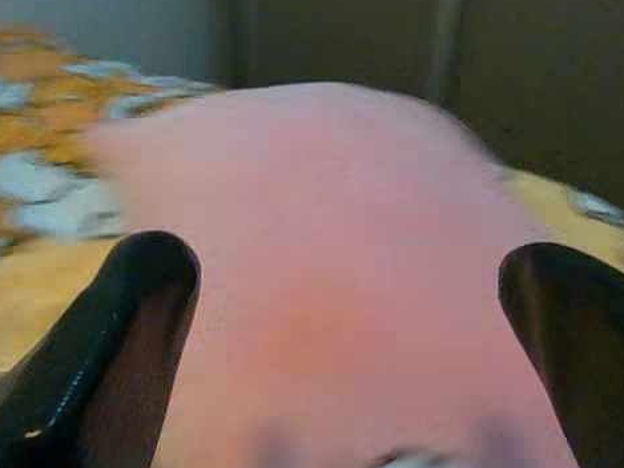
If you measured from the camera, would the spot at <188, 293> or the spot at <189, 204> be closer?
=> the spot at <188, 293>
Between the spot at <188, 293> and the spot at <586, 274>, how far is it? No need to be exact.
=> ~7 cm
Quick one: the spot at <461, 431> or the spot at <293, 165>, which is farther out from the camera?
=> the spot at <293, 165>
